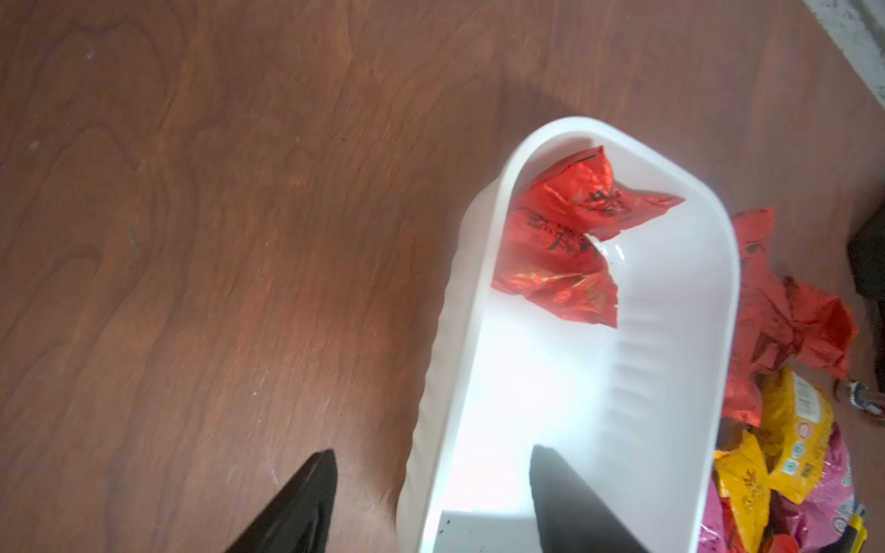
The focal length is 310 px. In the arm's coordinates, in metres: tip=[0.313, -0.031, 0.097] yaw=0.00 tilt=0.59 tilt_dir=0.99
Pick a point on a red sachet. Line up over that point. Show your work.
Red sachet: pixel (576, 194)
Going straight down, the gripper lands at: (385, 377)
Gap right in the image ~ 0.088 m
Gap up in the image ~ 0.093 m
Image right, in the arm's axes = (cos(yaw), sin(yaw)) = (cos(0.00), sin(0.00)) = (1.000, 0.000)
Image up, in the arm's axes = (-sin(yaw), cos(yaw)) = (0.000, 1.000)
Move = gap right * image right + gap up * image up = 0.088 * (1.000, 0.000) + 0.093 * (0.000, 1.000) = (0.088, 0.093) m
New position = tip + move = (0.313, -0.031) + (0.088, 0.093) = (0.401, 0.062) m
Length of the move = sqrt(0.088**2 + 0.093**2) = 0.128 m
Already lined up (within 0.02 m)? 0.128 >= 0.02, so no
